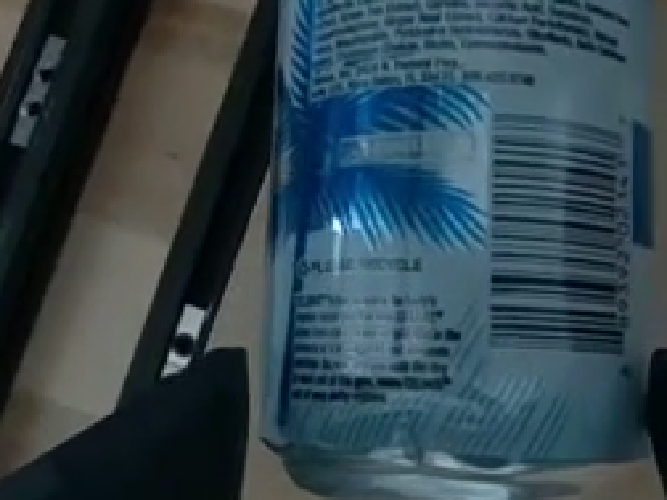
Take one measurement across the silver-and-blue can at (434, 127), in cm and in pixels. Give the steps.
Physical size ≈ 5.0 cm
Edges: (273, 121), (649, 137)
Size in the image = √((649 - 273)² + (137 - 121)²) = 376 px
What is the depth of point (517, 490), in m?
0.104
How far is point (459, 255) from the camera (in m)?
0.103
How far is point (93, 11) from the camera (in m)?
0.192
